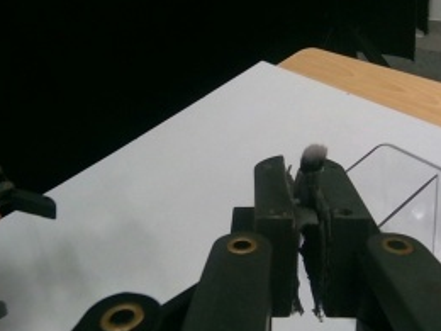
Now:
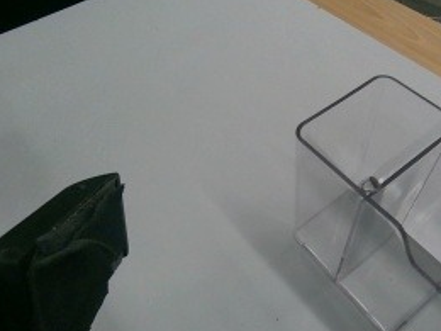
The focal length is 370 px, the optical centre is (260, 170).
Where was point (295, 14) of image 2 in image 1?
[330, 102]
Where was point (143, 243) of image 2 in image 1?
hidden
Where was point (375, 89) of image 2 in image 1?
[378, 155]
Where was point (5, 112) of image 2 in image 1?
[122, 208]
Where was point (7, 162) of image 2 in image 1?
[127, 244]
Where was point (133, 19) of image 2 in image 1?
[205, 126]
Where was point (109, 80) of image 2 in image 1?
[193, 175]
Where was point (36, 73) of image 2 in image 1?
[140, 177]
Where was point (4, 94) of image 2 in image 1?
[120, 195]
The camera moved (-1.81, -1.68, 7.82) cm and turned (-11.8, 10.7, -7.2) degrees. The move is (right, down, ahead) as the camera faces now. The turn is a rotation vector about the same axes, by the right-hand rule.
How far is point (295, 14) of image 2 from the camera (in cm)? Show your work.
Same point in image 1: (330, 102)
Lens distortion: small
Corrected for the turn = (330, 102) rotated by (11.8, -10.7, 7.2) degrees = (275, 27)
Disparity in x = 275 − 295 = -20 px
Pixels from centre = 275 − 260 = 15 px
Depth = (focal length × move right − pixels from centre × move ahead) / disparity = (370 × (-1.81) − 15 × 7.82) / (-20) = (-669.7 − 117.3) / (-20) = -787 / (-20) = 39.4 cm
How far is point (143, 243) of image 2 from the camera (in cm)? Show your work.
Same point in image 1: hidden, so can't triangulate
Depth by eye ≈ 24.7 cm
